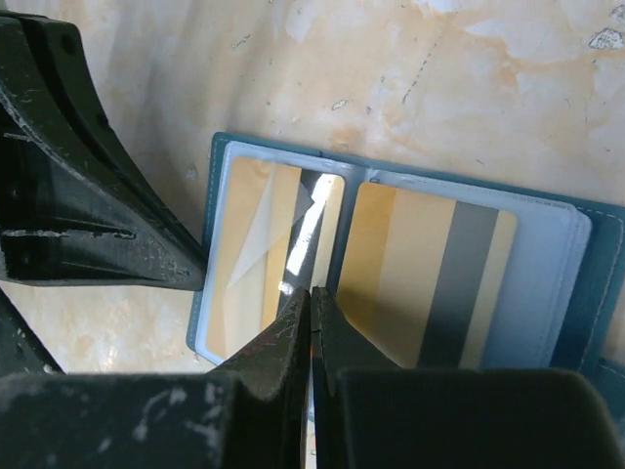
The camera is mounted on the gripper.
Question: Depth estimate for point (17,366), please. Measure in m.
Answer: Looks like 0.311 m.

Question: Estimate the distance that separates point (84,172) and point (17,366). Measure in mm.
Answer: Around 233 mm, point to point.

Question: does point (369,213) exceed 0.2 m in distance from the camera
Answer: No

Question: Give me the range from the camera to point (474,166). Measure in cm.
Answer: Its depth is about 13.4 cm.

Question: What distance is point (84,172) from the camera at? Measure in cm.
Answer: 16.0 cm or so.

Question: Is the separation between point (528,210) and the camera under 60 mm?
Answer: No

